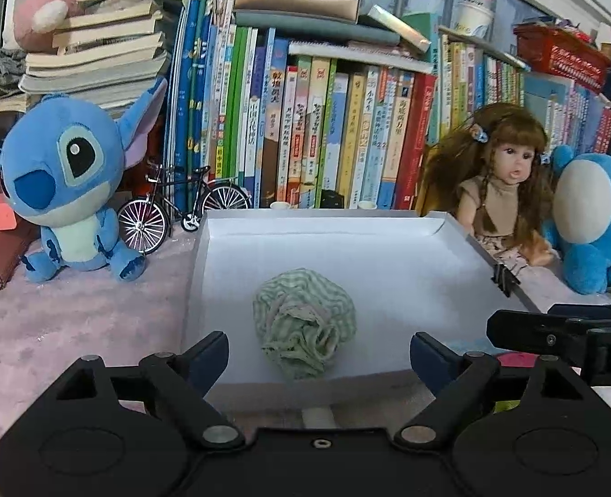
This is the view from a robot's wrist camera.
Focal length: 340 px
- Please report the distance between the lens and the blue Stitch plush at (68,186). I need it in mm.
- About 240 mm.
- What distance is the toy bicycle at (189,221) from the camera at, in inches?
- About 15.7 in.
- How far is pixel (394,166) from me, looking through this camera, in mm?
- About 495 mm.
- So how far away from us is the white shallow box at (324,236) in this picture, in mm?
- About 387 mm.
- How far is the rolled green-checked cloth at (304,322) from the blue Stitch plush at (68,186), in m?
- About 0.235 m.
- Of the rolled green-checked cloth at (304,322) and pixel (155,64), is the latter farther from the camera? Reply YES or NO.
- YES.
